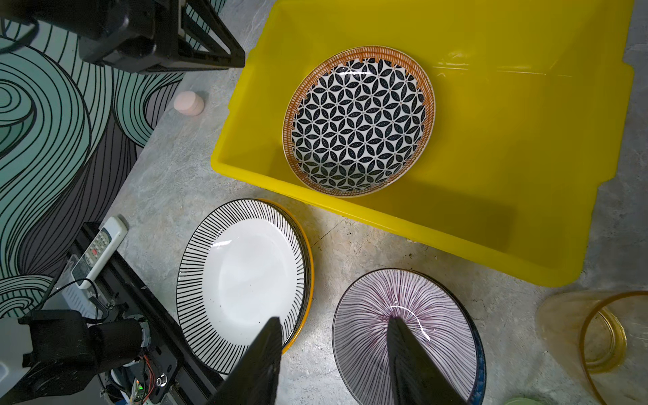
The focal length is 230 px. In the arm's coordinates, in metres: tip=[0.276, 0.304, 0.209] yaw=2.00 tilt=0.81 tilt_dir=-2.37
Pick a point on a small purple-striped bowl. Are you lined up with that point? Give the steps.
Small purple-striped bowl: at (365, 336)
Going straight down, the gripper lands at: (379, 294)
Offset right in the picture: about -0.017 m
Offset up in the picture: about -0.038 m
Picture right, in the arm's axes = (cos(yaw), sin(yaw)) = (cos(2.00), sin(2.00)) = (-0.416, 0.909)
Picture up, in the arm's axes = (-sin(yaw), cos(yaw)) = (-0.909, -0.416)
Move = offset right * picture right + offset up * picture up = -0.017 * (-0.416, 0.909) + (-0.038) * (-0.909, -0.416) = (0.042, 0.000) m
Goal = tip + move = (0.276, 0.304) + (0.042, 0.000) = (0.318, 0.304) m
Length of the move = sqrt(0.042^2 + 0.000^2) = 0.042 m
Lined up (within 0.02 m)? 0.042 >= 0.02, so no
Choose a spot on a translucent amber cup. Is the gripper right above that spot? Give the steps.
Translucent amber cup: at (603, 343)
Going straight down, the gripper lands at: (379, 294)
Offset right in the picture: about 0.191 m
Offset up in the picture: about -0.039 m
Picture right, in the arm's axes = (cos(yaw), sin(yaw)) = (cos(2.00), sin(2.00)) = (-0.416, 0.909)
Picture up, in the arm's axes = (-sin(yaw), cos(yaw)) = (-0.909, -0.416)
Move = offset right * picture right + offset up * picture up = 0.191 * (-0.416, 0.909) + (-0.039) * (-0.909, -0.416) = (-0.044, 0.190) m
Goal = tip + move = (0.276, 0.304) + (-0.044, 0.190) = (0.232, 0.494) m
Length of the move = sqrt((-0.044)^2 + 0.190^2) = 0.195 m
Lined up (within 0.02 m)? 0.195 >= 0.02, so no
